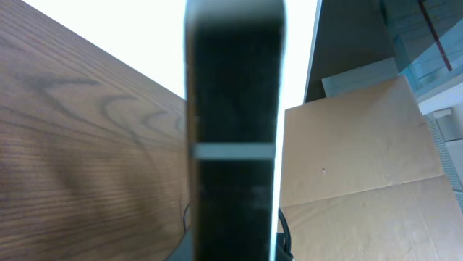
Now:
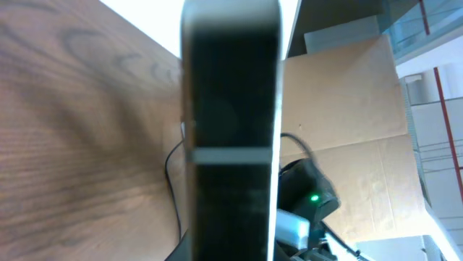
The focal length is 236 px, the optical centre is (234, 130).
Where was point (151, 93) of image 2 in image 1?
[175, 145]
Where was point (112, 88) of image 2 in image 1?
[140, 145]
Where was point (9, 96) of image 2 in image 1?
[54, 162]
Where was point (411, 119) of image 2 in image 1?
[448, 156]
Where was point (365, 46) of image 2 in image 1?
[383, 87]
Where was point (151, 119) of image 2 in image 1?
[175, 171]
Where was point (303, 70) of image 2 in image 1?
[322, 114]
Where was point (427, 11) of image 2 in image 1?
[444, 48]
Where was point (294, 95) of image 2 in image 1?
[315, 138]
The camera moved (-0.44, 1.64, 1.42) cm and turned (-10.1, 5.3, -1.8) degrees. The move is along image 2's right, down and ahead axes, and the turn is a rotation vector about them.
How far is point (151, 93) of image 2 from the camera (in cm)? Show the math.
Match in image 1: (175, 145)
Lens distortion: small
Without the rotation = (175, 145) rotated by (10.1, -5.3, 1.8) degrees = (151, 101)
Parallax in y = 101 - 93 = 8 px, too small to triangulate
Depth by eye ~ 51.9 cm
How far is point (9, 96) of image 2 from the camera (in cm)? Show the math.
Match in image 1: (54, 162)
Lens distortion: small
Without the rotation = (54, 162) rotated by (10.1, -5.3, 1.8) degrees = (18, 115)
Parallax in y = 115 - 96 = 19 px
Pixels from centre = 115 - 130 = -15 px
Depth = (focal length * move down - pixels from centre * move ahead) / parallax = (236 * 1.64 - (-15) * 1.42) / 19 = (387.04 - (-21.3)) / 19 = 408.34 / 19 = 21.5 cm
